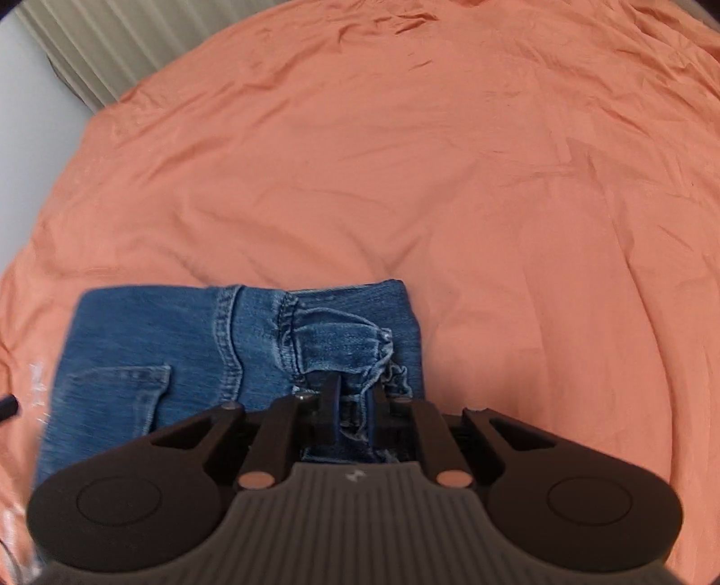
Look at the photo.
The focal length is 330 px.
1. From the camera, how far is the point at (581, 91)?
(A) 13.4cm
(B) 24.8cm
B
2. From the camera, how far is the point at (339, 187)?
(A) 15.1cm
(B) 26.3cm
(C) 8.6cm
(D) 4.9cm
B
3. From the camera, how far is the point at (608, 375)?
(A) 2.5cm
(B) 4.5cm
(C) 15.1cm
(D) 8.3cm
C
